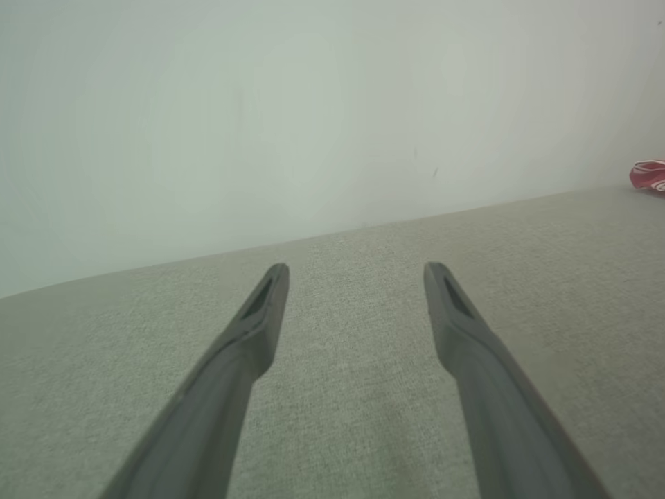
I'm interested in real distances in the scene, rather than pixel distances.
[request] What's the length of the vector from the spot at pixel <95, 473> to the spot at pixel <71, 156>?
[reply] 42.8 centimetres
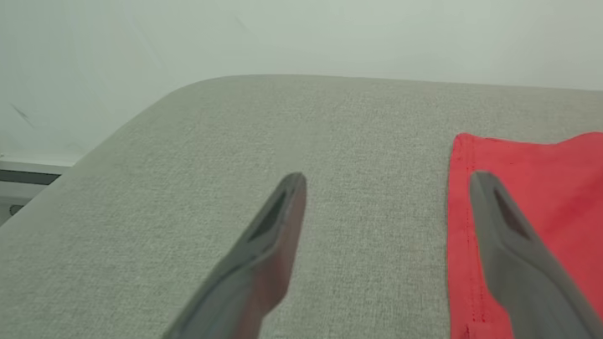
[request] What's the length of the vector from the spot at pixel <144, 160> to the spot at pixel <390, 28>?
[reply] 41.3 centimetres
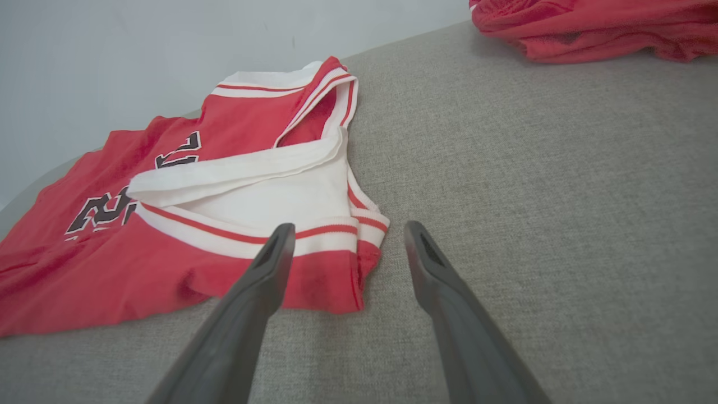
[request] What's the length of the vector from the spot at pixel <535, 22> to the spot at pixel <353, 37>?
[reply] 36.1 centimetres
